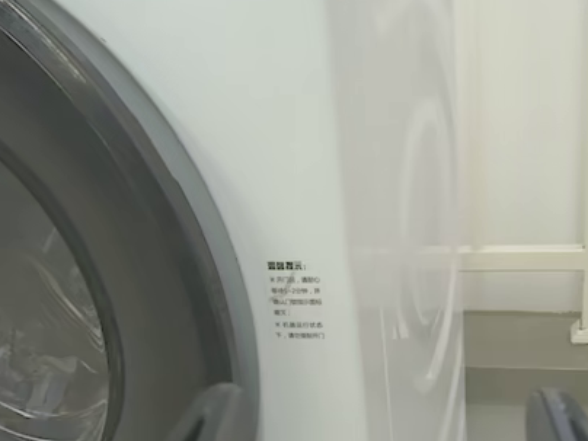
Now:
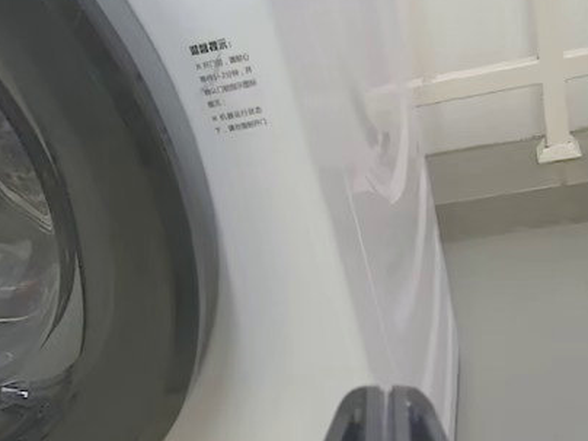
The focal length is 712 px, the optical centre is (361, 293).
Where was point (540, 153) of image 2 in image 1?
[574, 333]
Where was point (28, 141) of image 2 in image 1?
[105, 309]
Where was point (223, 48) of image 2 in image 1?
[297, 269]
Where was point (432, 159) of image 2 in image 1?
[469, 318]
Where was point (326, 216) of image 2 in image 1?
[363, 423]
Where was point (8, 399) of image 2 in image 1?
out of view
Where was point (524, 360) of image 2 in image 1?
out of view
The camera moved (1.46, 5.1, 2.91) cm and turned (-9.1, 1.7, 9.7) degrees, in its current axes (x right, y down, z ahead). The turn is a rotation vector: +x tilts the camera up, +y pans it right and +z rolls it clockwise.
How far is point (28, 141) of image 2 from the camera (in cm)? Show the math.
Match in image 1: (105, 309)
Lens distortion: small
Without the rotation = (105, 309) rotated by (9.1, -1.7, -9.7) degrees = (77, 241)
Shift in y = 241 - 141 = 100 px
Pixels from centre = 241 - 293 = -52 px
Depth = (focal length · move down - pixels from centre · move ahead) / shift = (712 · 5.1 - (-52) · 2.91) / 100 = (3631.2 - (-151.32)) / 100 = 3782.52 / 100 = 37.8 cm
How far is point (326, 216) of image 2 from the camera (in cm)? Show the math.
Match in image 1: (363, 423)
Lens distortion: small
Without the rotation = (363, 423) rotated by (9.1, -1.7, -9.7) degrees = (354, 309)
Shift in y = 309 - 216 = 93 px
Pixels from centre = 309 - 293 = 16 px
Depth = (focal length · move down - pixels from centre · move ahead) / shift = (712 · 5.1 - 16 · 2.91) / 93 = (3631.2 - 46.56) / 93 = 3584.64 / 93 = 38.5 cm
